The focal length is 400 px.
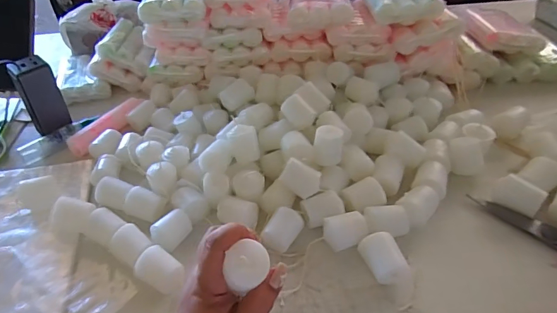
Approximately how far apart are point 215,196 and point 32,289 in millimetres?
229

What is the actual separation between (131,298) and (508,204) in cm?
44.4

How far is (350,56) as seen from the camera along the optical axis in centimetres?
67.5

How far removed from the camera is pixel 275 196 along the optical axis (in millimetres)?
503

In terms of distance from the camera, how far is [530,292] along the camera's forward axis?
1.436 ft

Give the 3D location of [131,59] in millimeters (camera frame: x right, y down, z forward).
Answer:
(-274, -180, 713)

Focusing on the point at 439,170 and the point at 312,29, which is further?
the point at 312,29

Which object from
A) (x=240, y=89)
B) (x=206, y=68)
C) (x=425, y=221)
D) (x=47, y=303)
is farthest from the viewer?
(x=206, y=68)

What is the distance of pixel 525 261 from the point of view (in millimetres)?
460

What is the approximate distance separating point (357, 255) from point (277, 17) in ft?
1.44

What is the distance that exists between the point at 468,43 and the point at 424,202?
1.229 feet

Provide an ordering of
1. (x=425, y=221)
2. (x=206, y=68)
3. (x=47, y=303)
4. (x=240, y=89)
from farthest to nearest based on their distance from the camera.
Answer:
(x=206, y=68) → (x=240, y=89) → (x=425, y=221) → (x=47, y=303)

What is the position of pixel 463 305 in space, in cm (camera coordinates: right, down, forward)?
(17.9, 14.6, 42.7)

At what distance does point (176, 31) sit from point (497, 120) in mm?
505

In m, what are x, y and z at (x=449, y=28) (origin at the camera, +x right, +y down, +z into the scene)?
(0.256, -0.194, 0.631)

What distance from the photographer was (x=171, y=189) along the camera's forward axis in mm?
517

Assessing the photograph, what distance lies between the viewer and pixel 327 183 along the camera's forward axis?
53.2cm

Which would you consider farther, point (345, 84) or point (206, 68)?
point (206, 68)

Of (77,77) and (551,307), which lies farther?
(77,77)

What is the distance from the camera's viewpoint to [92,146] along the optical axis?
0.58 m

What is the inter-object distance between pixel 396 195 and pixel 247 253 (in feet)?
0.89

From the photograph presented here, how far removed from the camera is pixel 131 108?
67.4cm

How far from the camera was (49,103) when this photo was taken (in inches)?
23.20
